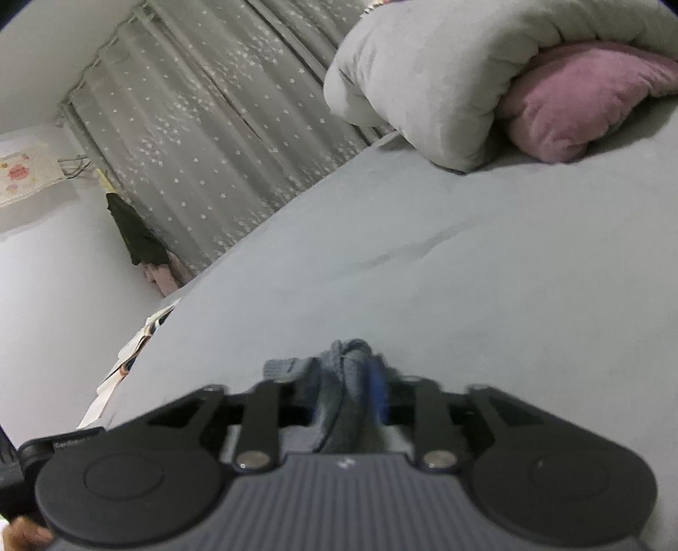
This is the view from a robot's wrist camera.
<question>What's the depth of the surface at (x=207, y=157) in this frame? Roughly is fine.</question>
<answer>about 2.0 m</answer>
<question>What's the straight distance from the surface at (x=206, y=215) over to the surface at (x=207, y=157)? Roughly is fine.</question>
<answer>about 0.4 m</answer>
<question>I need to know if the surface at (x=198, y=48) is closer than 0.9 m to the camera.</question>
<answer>nope</answer>
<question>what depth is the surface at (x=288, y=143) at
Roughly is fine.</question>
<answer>about 1.9 m</answer>
